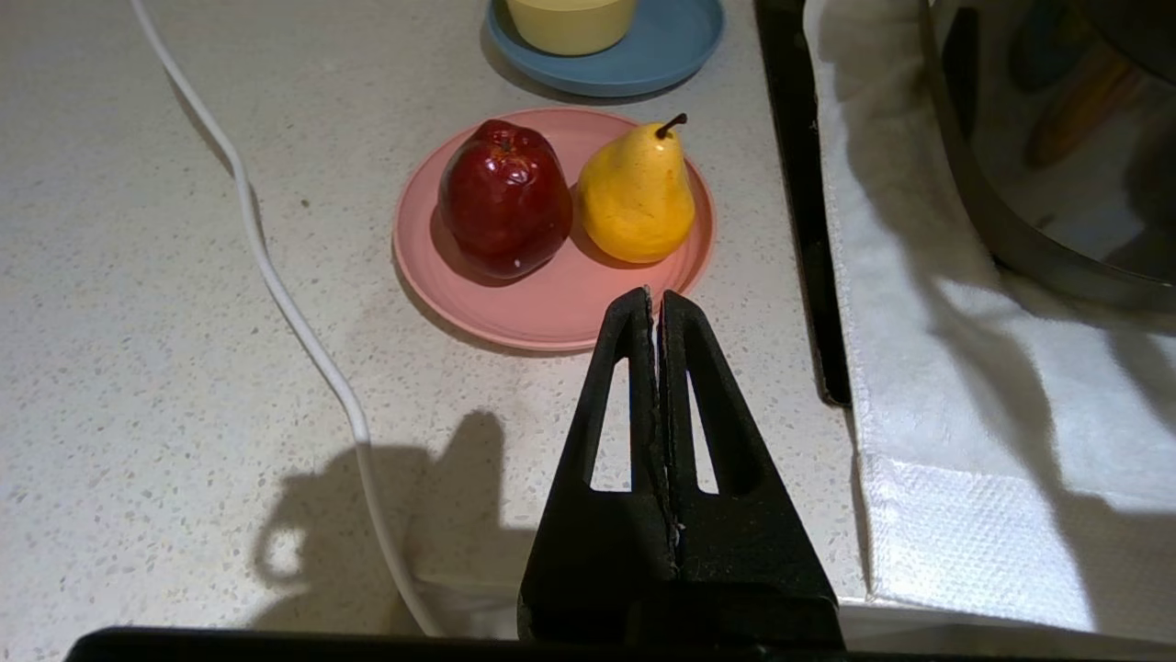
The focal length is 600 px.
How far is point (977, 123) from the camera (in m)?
0.34
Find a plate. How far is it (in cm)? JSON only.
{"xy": [543, 313], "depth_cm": 35.8}
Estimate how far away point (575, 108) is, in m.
0.44
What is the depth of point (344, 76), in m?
0.48
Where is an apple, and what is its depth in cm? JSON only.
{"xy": [504, 197], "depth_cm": 31.4}
